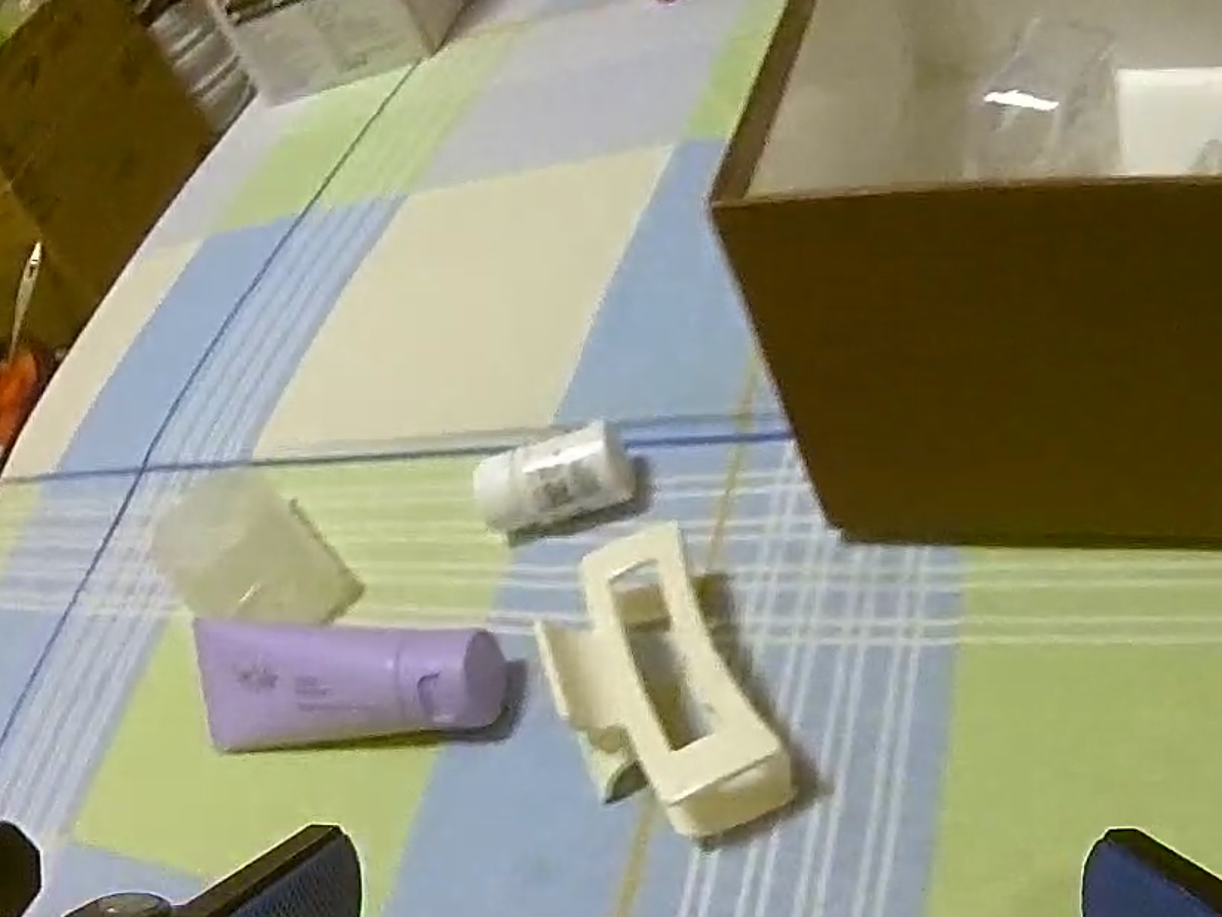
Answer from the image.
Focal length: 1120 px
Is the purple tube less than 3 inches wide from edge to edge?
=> Yes.
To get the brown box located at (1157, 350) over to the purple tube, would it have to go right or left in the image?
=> Left.
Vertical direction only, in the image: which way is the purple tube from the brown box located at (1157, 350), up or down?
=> Down.
